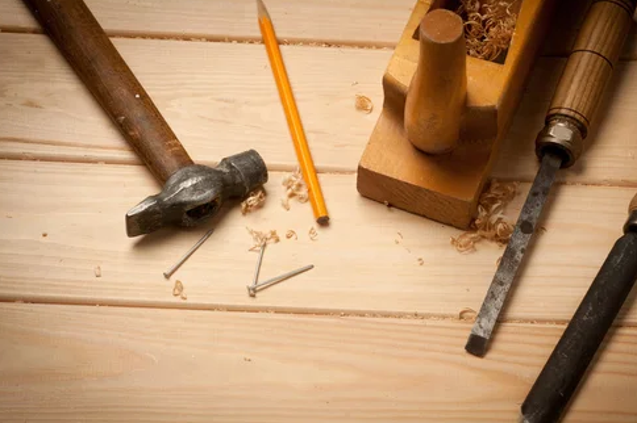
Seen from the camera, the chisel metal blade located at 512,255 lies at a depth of 94.4 centimeters.
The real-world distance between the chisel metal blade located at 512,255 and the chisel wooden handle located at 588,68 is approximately 14.3 centimeters.
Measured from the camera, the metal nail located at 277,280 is 95.5 centimeters away.
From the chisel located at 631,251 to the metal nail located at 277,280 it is 24.1 centimeters.
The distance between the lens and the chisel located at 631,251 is 92.1 centimeters.
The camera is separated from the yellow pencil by 101.1 centimeters.
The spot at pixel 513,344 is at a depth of 93.4 centimeters.
